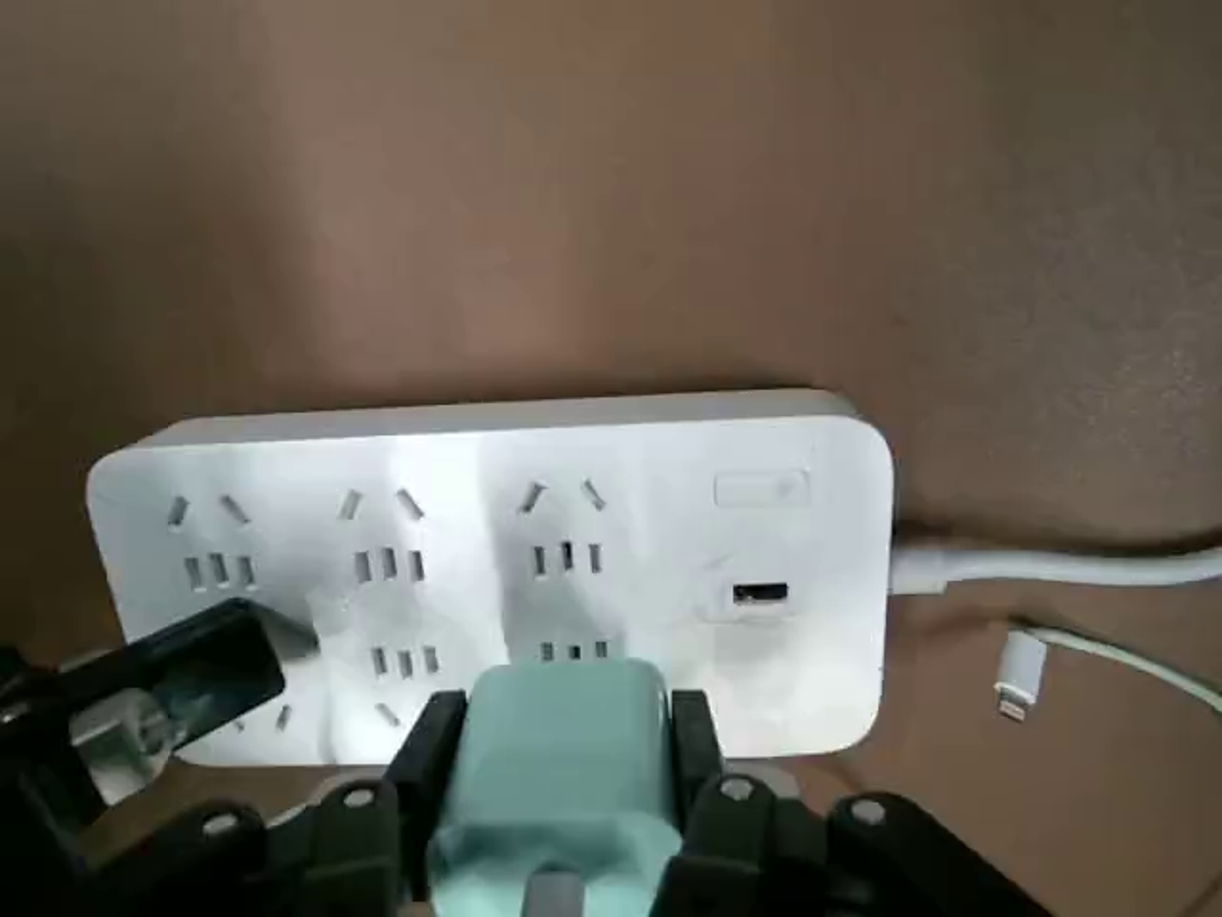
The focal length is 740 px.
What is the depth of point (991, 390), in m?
0.183
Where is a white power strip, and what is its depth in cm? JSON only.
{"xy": [701, 535], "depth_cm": 16.5}
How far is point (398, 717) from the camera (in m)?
0.183
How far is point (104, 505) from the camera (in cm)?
16.8
